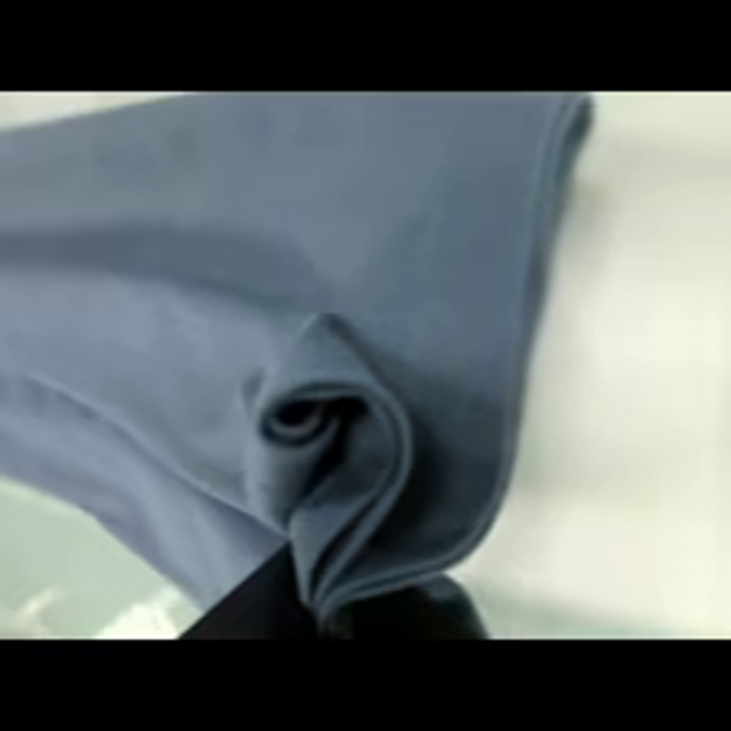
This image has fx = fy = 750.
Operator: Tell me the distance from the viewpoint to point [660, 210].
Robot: about 6.6 in
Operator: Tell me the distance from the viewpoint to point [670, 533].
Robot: about 8.1 in
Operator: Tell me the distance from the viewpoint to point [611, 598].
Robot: about 9.0 in
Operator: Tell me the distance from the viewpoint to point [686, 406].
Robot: about 7.3 in
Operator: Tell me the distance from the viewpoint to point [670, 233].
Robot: about 6.6 in
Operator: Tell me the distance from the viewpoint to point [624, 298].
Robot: about 7.2 in
